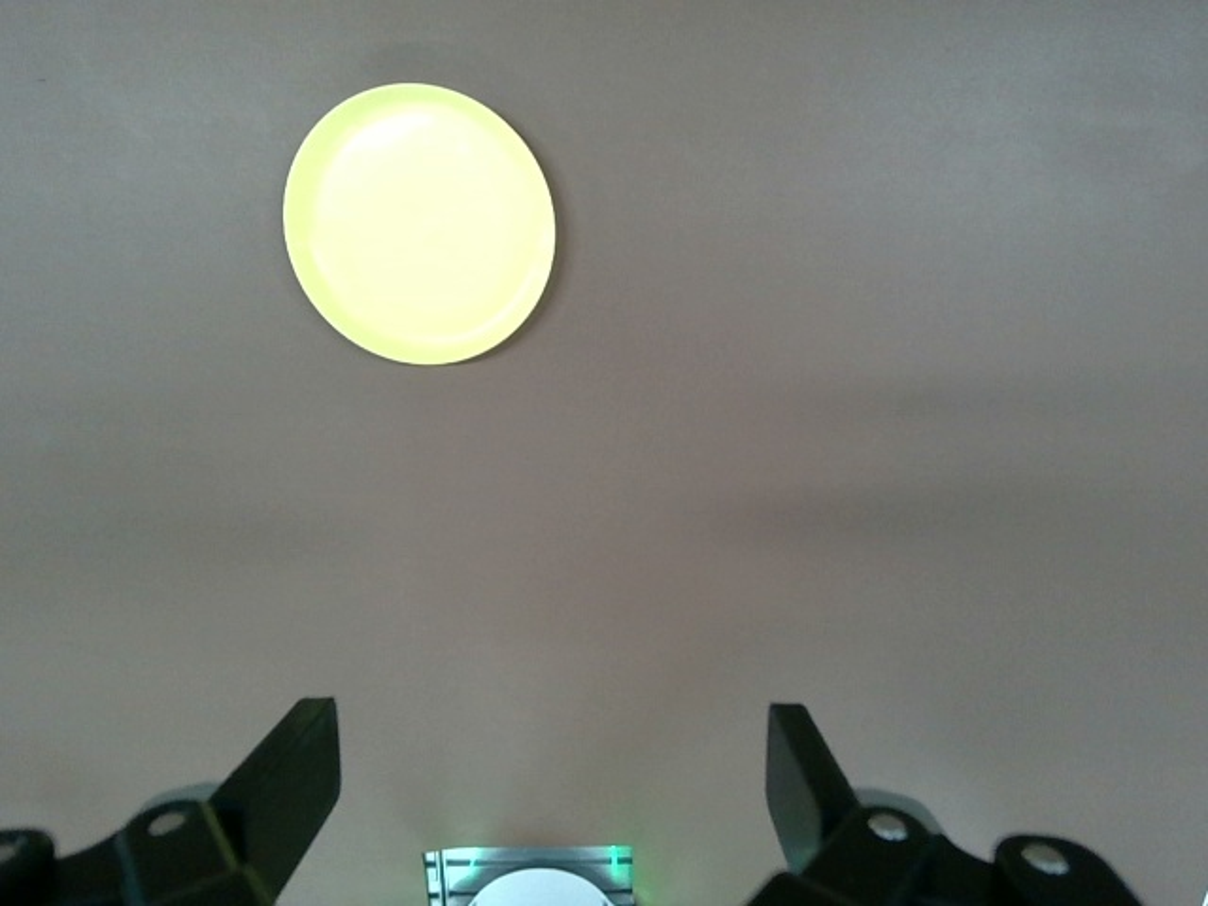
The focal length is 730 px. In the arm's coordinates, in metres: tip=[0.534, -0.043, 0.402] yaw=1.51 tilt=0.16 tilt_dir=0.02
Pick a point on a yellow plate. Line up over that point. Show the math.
Yellow plate: at (418, 197)
Spot straight below the gripper: (581, 391)
Offset right in the picture ≈ -0.110 m
Offset up in the picture ≈ 0.141 m
Picture right, in the arm's axes = (cos(yaw), sin(yaw)) = (cos(1.51), sin(1.51)) = (0.061, 0.998)
Picture up, in the arm's axes = (-sin(yaw), cos(yaw)) = (-0.998, 0.061)
Move = offset right · picture right + offset up · picture up = -0.110 · (0.061, 0.998) + 0.141 · (-0.998, 0.061) = (-0.147, -0.101) m
New position = tip + move = (0.534, -0.043) + (-0.147, -0.101) = (0.387, -0.144) m
Length of the move = √((-0.147)² + (-0.101)²) = 0.178 m
Already lined up (within 0.02 m)? 0.178 ≥ 0.02, so no
